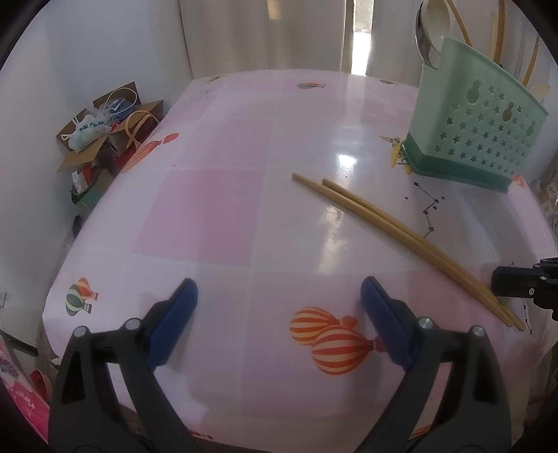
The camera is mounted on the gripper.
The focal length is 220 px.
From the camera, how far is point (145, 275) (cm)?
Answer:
Point (145, 275) sits about 12.7cm away.
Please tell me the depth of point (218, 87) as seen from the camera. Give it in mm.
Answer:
Estimated at 347mm.
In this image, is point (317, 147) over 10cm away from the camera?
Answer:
yes
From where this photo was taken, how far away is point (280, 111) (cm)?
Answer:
I'd say 25.8cm.
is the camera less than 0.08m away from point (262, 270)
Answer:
no
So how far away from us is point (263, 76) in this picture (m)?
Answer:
I'd estimate 0.370m.
